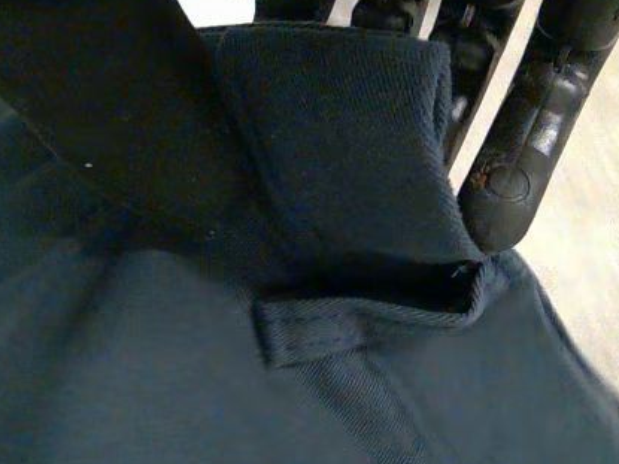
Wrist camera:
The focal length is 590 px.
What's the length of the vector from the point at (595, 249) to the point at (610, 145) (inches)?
5.1 inches

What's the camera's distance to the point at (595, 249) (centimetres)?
61.1 centimetres

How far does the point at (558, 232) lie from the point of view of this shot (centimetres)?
63.8 centimetres

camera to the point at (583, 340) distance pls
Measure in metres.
0.575 metres

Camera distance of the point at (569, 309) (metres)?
0.596 metres

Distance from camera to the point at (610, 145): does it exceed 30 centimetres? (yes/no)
Yes

